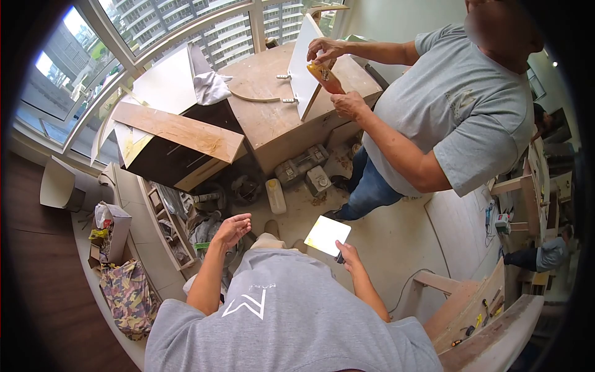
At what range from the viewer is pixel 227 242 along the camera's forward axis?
516 millimetres

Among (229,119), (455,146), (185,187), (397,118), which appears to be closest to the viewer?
(455,146)

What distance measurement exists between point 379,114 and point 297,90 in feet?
1.63

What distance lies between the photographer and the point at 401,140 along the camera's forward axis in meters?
0.39

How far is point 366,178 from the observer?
771 mm

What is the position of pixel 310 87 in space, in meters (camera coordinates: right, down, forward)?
(0.066, -0.491, 0.775)

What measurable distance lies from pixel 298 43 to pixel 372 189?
757 mm

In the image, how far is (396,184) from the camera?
2.016ft

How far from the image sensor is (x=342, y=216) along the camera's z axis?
4.159ft

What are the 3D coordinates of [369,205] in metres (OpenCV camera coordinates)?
(0.343, 0.048, 0.856)

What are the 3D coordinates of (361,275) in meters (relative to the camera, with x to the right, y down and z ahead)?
(0.199, 0.246, 0.522)

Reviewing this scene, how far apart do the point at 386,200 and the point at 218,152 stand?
0.67 m

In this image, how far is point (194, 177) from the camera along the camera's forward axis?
40.72 inches

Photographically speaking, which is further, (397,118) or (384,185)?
(384,185)

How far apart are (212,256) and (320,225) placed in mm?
424

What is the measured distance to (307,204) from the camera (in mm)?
1409

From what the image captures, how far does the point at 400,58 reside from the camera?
1.421ft

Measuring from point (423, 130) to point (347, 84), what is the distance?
0.66 metres

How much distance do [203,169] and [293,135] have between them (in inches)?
22.48

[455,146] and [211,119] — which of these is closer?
[455,146]

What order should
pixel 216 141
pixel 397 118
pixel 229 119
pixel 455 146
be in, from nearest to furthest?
1. pixel 455 146
2. pixel 397 118
3. pixel 216 141
4. pixel 229 119

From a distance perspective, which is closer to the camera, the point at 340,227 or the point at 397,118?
the point at 397,118

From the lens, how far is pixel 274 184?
3.840 ft
